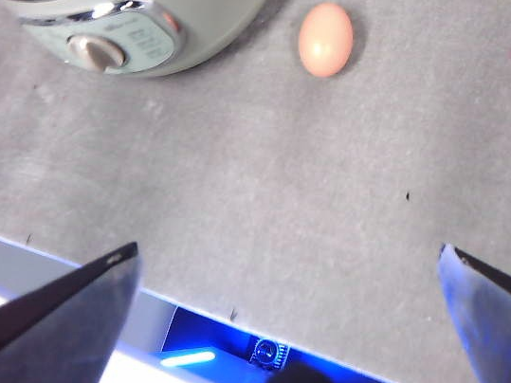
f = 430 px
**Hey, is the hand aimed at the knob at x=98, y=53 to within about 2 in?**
No

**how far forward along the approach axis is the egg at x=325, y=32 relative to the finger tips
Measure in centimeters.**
Around 23.0 cm to go.

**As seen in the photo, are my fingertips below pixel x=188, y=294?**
No.

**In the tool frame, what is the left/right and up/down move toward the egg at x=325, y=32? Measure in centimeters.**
Shift 2.7 cm to the right and 5.3 cm up.

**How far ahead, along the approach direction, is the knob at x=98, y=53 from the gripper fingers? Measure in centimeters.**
Roughly 20.8 cm ahead of the tips.

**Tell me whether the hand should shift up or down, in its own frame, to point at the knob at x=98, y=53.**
Move up.

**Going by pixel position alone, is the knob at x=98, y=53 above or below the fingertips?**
In the 2D image, the knob at x=98, y=53 is above the fingertips.

